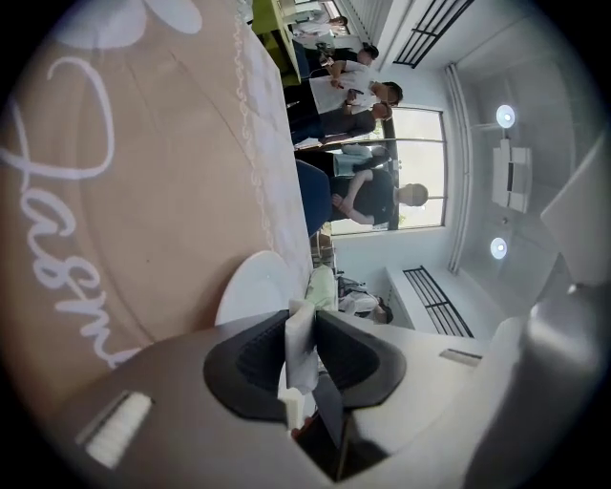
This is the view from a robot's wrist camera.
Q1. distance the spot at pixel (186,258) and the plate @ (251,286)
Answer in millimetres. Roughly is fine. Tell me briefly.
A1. Roughly 57 mm.

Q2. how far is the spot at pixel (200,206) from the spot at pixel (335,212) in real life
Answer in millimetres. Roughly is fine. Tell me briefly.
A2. They're about 1030 mm apart.

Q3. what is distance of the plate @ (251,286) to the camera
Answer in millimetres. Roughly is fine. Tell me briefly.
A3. Close to 110 mm.

